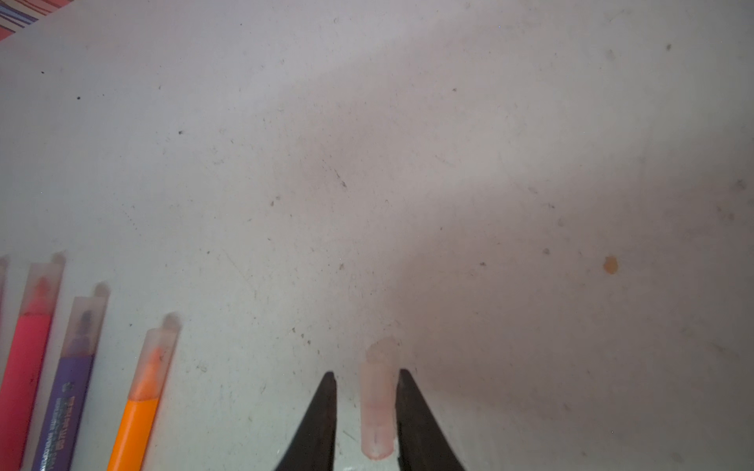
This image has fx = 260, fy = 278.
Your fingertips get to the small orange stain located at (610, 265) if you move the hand 12.0 cm right, 1.8 cm up and 4.8 cm forward.
